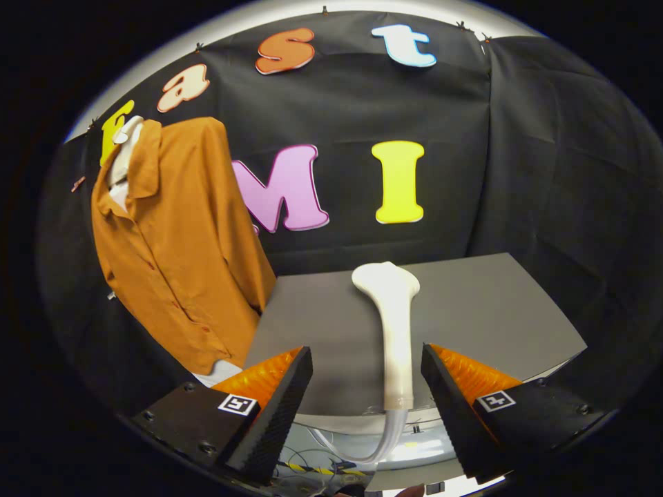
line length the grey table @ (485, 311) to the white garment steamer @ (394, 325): 167 mm
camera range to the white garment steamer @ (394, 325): 267 mm
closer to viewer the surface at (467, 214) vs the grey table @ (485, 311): the grey table @ (485, 311)
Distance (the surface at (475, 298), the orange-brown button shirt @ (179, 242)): 497 mm
